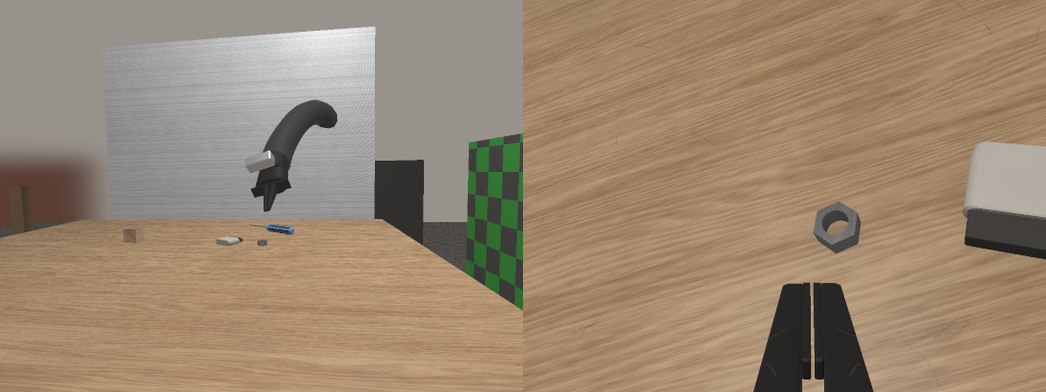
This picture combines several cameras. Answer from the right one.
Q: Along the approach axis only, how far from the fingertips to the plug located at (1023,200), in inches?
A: 2.0 inches more.
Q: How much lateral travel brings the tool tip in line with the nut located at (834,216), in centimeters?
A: About 1.0 centimeters right.
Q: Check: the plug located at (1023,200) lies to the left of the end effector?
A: nope
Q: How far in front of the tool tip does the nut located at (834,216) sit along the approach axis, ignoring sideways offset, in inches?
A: 2.8 inches forward.
